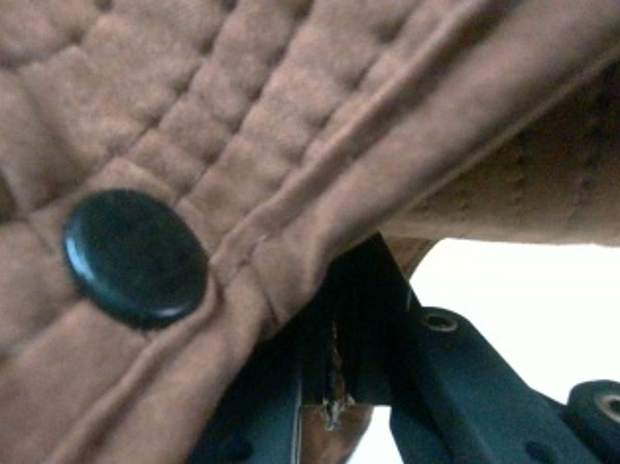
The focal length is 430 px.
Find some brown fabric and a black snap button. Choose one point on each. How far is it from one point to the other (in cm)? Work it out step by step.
Brown fabric: pixel (292, 115), depth ≈ 6.1 cm
Black snap button: pixel (136, 258), depth ≈ 5.7 cm
Offset in the image plane ≈ 2.9 cm
Depth offset = 6.1 - 5.7 = 0.4 cm
Total distance = √(offset in the image plane² + depth offset²) = √(2.9² + 0.4²) = 2.9 cm
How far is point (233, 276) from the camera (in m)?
0.06
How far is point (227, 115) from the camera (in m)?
0.06
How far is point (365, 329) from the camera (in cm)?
7.7
